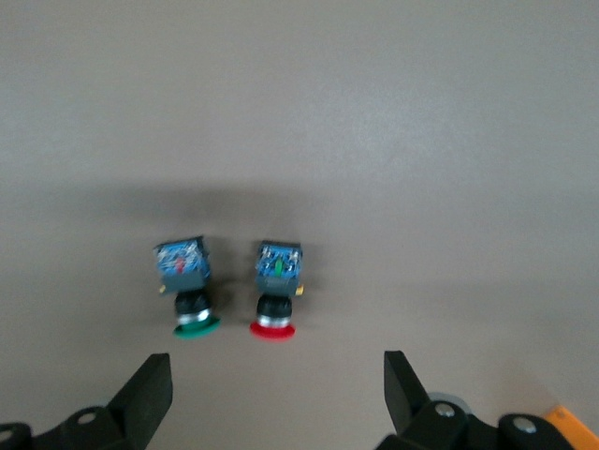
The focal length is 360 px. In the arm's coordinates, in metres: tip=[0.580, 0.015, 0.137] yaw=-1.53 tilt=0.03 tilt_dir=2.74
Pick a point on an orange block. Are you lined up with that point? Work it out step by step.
Orange block: at (577, 428)
Where the gripper would land: (288, 278)
Offset right in the image ≈ 0.250 m
Offset up in the image ≈ -0.139 m
Image right, in the arm's axes = (cos(yaw), sin(yaw)) = (cos(-1.53), sin(-1.53)) = (0.041, -0.999)
Image up, in the arm's axes = (-sin(yaw), cos(yaw)) = (0.999, 0.041)
Move = offset right × image right + offset up × image up = 0.250 × (0.041, -0.999) + (-0.139) × (0.999, 0.041) = (-0.129, -0.255) m
Target = tip + move = (0.580, 0.015) + (-0.129, -0.255) = (0.451, -0.240) m
Length of the move = √((-0.129)² + (-0.255)²) = 0.286 m
Lined up (within 0.02 m)? 0.286 ≥ 0.02, so no
